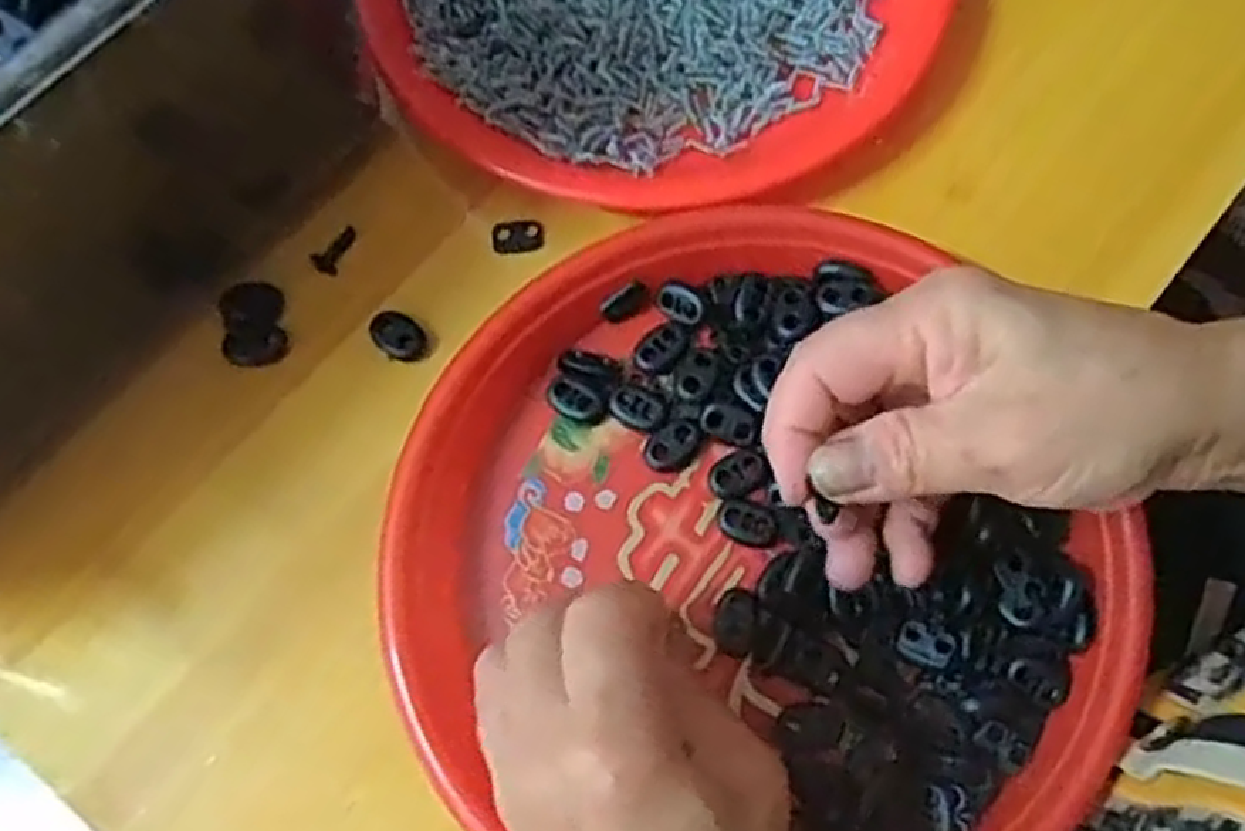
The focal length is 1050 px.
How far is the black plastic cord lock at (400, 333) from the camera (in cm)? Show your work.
Endpoints: (368, 336), (430, 336)
Real size ≈ 2.2 cm
Size in the image = 430 - 368 = 62 px
Distance from the camera = focal length · real size / size in the image = 1050 · 2.2 / 62 = 37.3 cm
